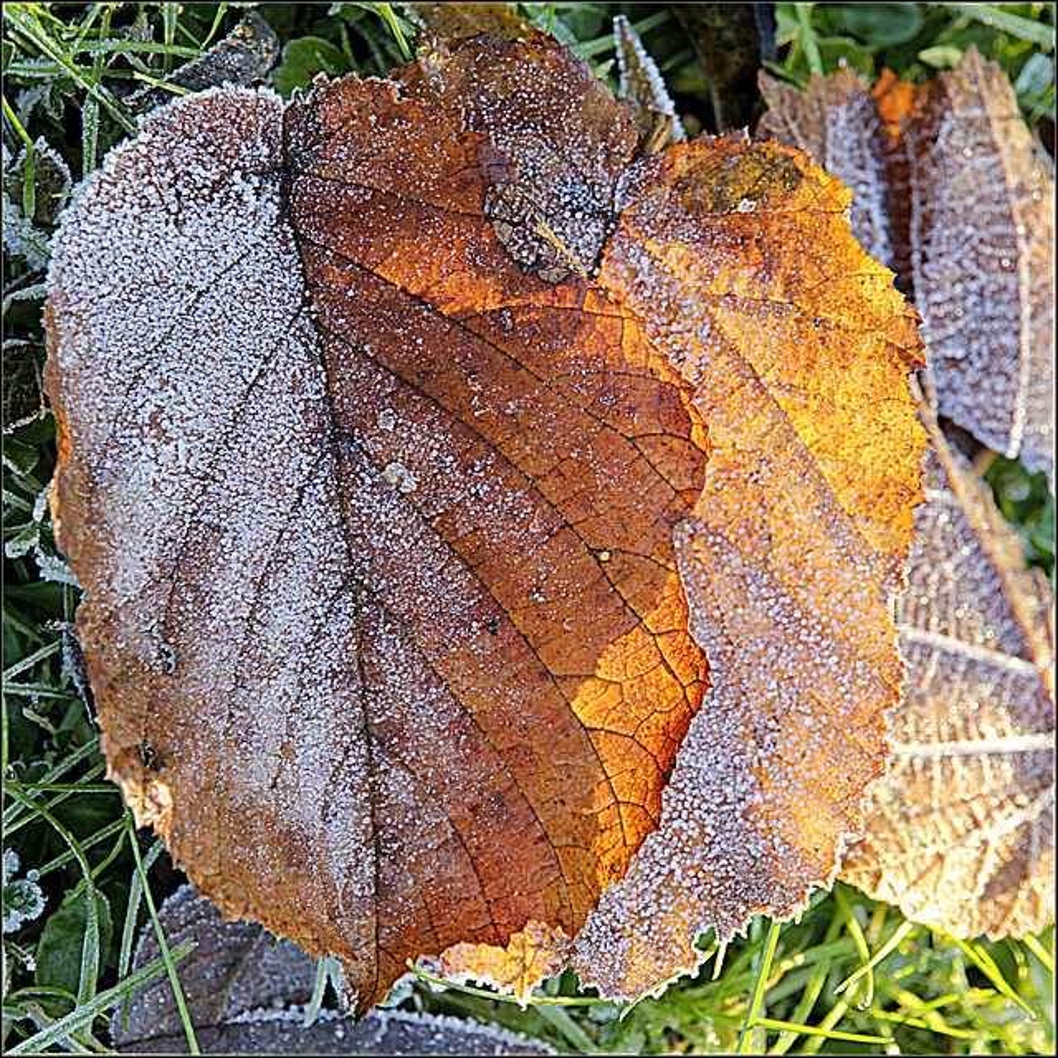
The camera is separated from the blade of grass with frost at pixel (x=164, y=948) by 0.139 metres.
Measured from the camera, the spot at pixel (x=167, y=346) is 0.117 metres away.
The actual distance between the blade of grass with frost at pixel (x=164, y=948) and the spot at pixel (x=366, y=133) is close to 0.074 metres.
